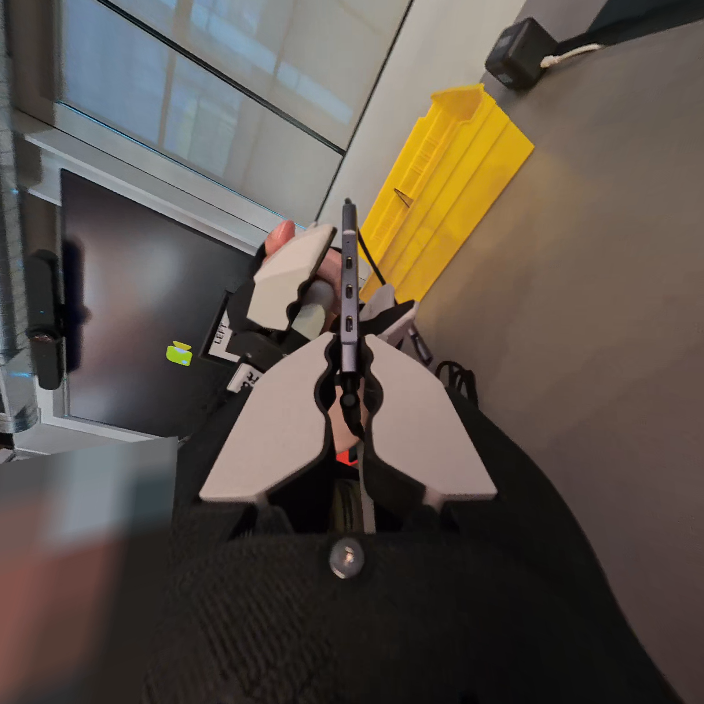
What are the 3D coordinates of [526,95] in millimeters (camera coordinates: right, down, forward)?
(245, -361, 415)

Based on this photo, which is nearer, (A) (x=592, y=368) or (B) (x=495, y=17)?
(A) (x=592, y=368)

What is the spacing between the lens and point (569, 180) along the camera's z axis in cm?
29.5

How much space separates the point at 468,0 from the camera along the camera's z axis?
2007 millimetres

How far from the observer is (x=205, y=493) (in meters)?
0.064

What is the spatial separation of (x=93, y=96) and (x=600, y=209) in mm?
3411

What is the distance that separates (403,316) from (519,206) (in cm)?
30.4

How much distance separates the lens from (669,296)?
0.191m

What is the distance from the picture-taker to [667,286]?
0.194 m

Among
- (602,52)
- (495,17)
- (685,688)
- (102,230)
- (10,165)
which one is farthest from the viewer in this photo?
(495,17)

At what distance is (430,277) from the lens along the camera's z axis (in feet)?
1.496

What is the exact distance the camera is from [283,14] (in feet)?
6.701

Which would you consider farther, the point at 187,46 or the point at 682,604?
the point at 187,46

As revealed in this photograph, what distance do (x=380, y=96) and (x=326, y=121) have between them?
1.468 feet

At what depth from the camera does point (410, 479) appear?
6.7cm

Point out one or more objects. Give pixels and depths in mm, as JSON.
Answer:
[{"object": "black cube", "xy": [520, 53], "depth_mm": 379}, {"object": "ribbed yellow holder", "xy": [449, 198], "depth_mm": 381}, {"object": "smooth grey worktop", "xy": [590, 343], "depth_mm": 225}, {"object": "hub", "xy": [349, 301], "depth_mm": 130}]

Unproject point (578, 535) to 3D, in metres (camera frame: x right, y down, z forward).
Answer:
(0.044, 0.036, 0.057)

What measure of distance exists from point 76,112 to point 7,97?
58.6 cm
